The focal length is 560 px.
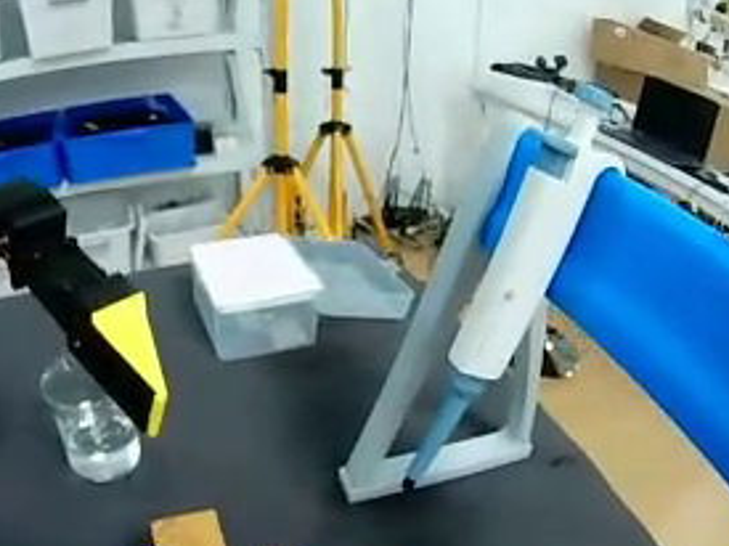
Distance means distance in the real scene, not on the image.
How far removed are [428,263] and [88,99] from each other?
159.1cm

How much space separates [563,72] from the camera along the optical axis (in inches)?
117.44

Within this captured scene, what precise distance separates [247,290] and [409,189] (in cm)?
239.5

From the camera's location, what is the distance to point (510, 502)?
401 mm

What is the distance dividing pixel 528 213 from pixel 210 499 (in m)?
0.295

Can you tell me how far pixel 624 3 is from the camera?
2.974m

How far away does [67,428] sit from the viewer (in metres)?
0.339

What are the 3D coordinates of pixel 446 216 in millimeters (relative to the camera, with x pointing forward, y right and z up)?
(2891, 433, 299)

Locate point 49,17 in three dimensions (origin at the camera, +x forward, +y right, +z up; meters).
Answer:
(1.282, -0.820, 0.766)

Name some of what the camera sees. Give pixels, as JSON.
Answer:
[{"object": "beaker", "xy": [91, 414]}]

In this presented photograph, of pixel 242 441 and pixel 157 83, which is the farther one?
pixel 157 83

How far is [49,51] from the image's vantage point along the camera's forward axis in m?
1.357

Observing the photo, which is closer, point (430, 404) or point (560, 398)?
point (430, 404)

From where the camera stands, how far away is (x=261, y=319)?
511mm

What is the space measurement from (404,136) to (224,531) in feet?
8.195

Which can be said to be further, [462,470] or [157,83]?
[157,83]

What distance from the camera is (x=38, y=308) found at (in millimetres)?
565

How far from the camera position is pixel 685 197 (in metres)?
1.575
